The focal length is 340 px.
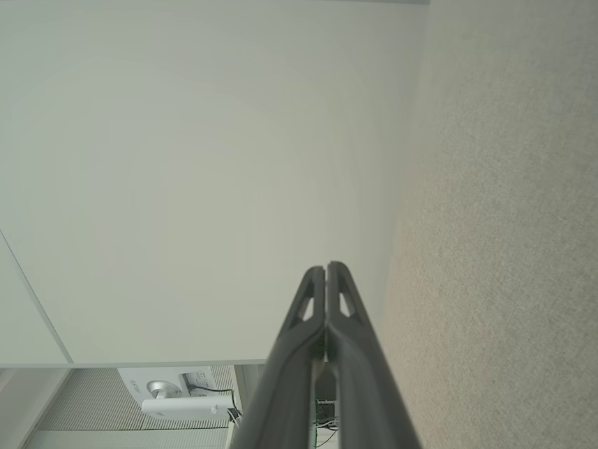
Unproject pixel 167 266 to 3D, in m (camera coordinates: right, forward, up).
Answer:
(-0.322, 0.859, -0.104)

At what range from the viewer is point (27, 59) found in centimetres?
65.8

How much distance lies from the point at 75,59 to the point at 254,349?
2.586 ft

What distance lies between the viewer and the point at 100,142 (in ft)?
2.401

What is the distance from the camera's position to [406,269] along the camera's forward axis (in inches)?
16.10

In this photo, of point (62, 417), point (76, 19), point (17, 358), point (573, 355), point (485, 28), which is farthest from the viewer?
point (62, 417)

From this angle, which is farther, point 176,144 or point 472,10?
point 176,144

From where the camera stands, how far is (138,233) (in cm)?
82.1

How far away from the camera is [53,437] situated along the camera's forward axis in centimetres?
233.7

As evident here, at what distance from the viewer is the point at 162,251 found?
2.764 ft

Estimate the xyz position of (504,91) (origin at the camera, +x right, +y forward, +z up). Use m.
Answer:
(0.131, 0.213, 0.085)

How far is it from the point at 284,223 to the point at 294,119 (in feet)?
0.778

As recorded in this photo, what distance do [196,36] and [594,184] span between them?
27.13 inches

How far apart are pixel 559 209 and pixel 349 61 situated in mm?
600

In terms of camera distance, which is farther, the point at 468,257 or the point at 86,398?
the point at 86,398

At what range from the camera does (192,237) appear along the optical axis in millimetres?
831

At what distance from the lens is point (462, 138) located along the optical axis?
0.886 feet

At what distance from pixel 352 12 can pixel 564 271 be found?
638mm

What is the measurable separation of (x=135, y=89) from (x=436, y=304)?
0.673 m

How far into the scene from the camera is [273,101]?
2.330 ft

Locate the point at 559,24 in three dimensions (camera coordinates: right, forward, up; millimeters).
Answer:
(133, 167, 103)

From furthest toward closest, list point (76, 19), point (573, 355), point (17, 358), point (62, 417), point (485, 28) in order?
1. point (62, 417)
2. point (17, 358)
3. point (76, 19)
4. point (485, 28)
5. point (573, 355)

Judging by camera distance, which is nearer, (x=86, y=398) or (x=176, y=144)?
(x=176, y=144)
